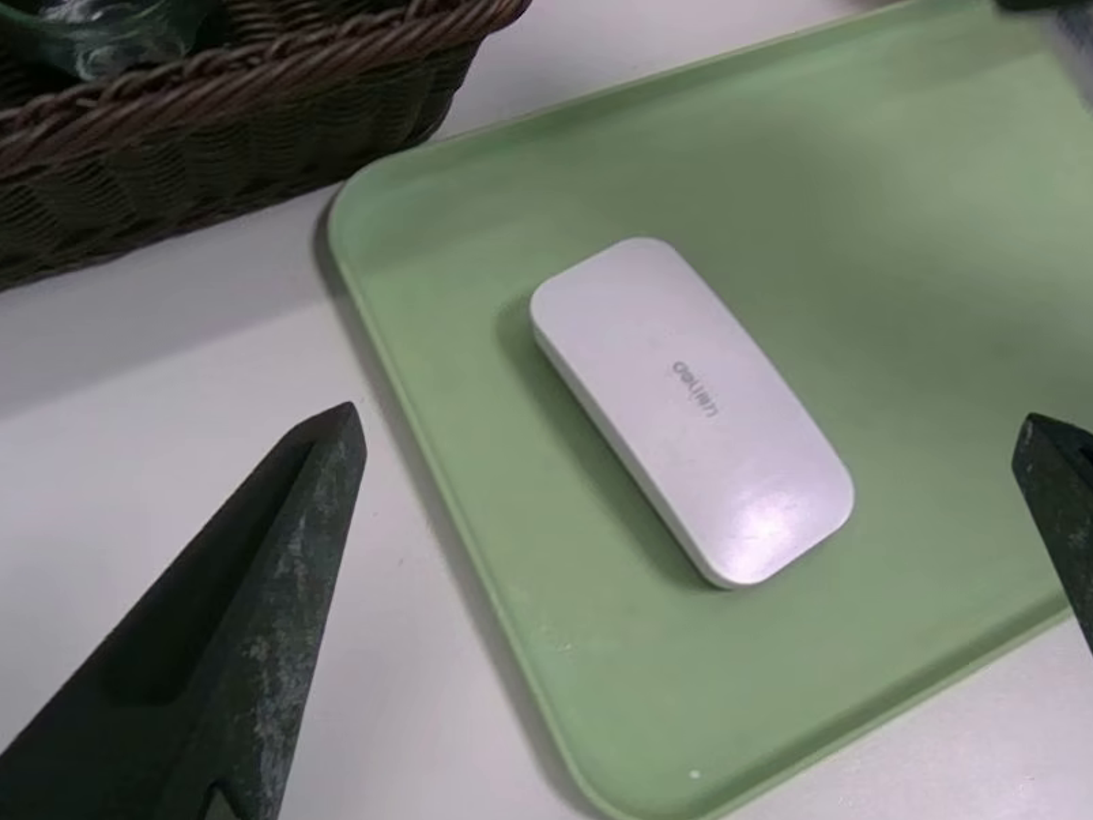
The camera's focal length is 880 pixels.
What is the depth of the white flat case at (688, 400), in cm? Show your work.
True span ≈ 12.9 cm
Edge pixels: (588, 259), (799, 556)
Apparent span = √((799 - 588)² + (556 - 259)²) = 364 px
Depth = focal length × true span / apparent span = 880 × 12.9 / 364 = 31.2 cm
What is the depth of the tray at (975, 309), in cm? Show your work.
True span ≈ 27.0 cm
Edge pixels: (695, 64), (1019, 638)
Apparent span = √((1019 - 695)² + (638 - 64)²) = 659 px
Depth = focal length × true span / apparent span = 880 × 27.0 / 659 = 36.1 cm
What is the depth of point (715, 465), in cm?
28.8
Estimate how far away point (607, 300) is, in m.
0.310
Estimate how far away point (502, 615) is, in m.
0.285
